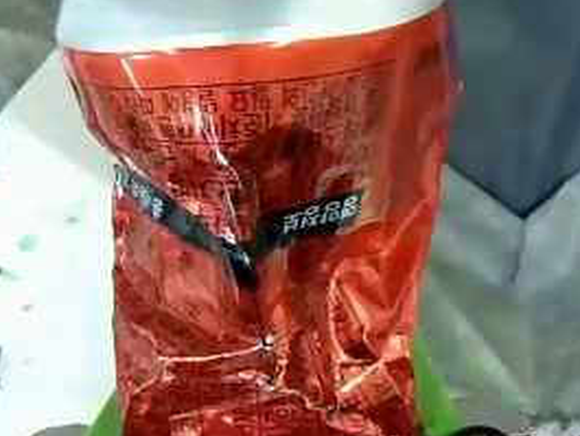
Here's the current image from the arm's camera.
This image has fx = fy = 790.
The estimated depth of the crushed red can at pixel (x=270, y=272) from the camera is 4 inches.
Between point (x=241, y=312) and point (x=572, y=169), the greater distance from the camera belongs to point (x=572, y=169).
The camera sees point (x=228, y=402) at a depth of 4 inches.
